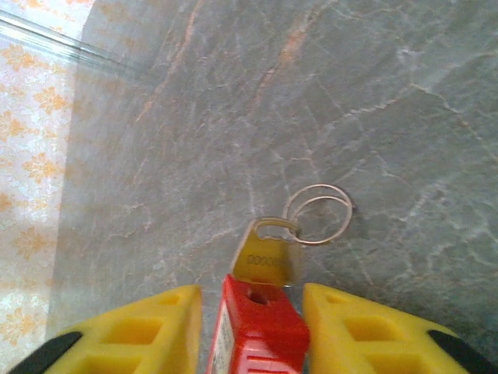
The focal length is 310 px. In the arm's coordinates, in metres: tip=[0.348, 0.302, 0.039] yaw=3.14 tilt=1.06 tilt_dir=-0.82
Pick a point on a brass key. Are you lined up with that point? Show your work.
Brass key: at (266, 261)
Going straight down, the gripper lands at: (253, 299)
Error right in the image ≈ -0.004 m
Error up in the image ≈ 0.012 m
Image right, in the arm's axes = (cos(yaw), sin(yaw)) = (cos(3.14), sin(3.14)) = (-1.000, 0.002)
Image up, in the arm's axes = (-sin(yaw), cos(yaw)) = (-0.002, -1.000)
Move = error right * image right + error up * image up = -0.004 * (-1.000, 0.002) + 0.012 * (-0.002, -1.000) = (0.004, -0.012) m
New position = tip + move = (0.348, 0.302) + (0.004, -0.012) = (0.352, 0.290) m
Length of the move = sqrt(0.004^2 + (-0.012)^2) = 0.013 m
Lined up (within 0.02 m)? 0.013 < 0.02, so yes
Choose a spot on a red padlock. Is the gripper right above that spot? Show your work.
Red padlock: at (261, 331)
Going straight down, the gripper lands at: (253, 299)
Error right in the image ≈ 0.013 m
Error up in the image ≈ -0.006 m
Image right, in the arm's axes = (cos(yaw), sin(yaw)) = (cos(3.14), sin(3.14)) = (-1.000, 0.002)
Image up, in the arm's axes = (-sin(yaw), cos(yaw)) = (-0.002, -1.000)
Move = error right * image right + error up * image up = 0.013 * (-1.000, 0.002) + (-0.006) * (-0.002, -1.000) = (-0.013, 0.006) m
New position = tip + move = (0.348, 0.302) + (-0.013, 0.006) = (0.335, 0.308) m
Length of the move = sqrt((-0.013)^2 + 0.006^2) = 0.014 m
Lined up (within 0.02 m)? 0.014 < 0.02, so yes
